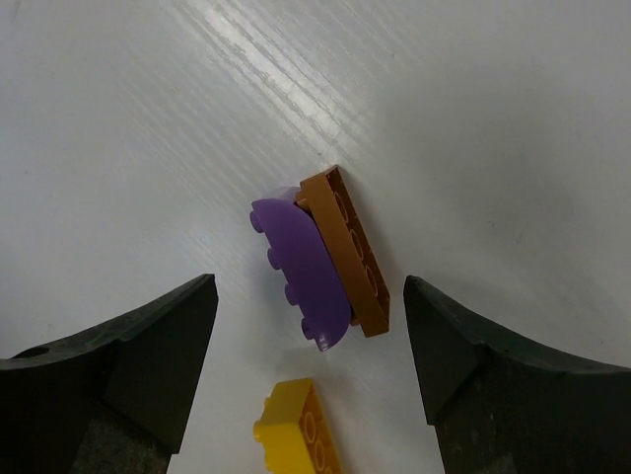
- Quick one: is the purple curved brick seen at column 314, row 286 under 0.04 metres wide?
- Yes.
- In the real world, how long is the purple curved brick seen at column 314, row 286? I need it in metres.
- Somewhere around 0.058 metres.
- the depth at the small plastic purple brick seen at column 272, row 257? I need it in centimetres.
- Estimated at 14.4 centimetres.
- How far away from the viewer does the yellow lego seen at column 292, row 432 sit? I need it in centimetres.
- Depth: 16.2 centimetres.
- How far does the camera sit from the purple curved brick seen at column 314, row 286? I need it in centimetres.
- Around 14.1 centimetres.
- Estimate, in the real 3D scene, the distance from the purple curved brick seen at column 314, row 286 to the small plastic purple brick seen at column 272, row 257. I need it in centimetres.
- approx 1.9 centimetres
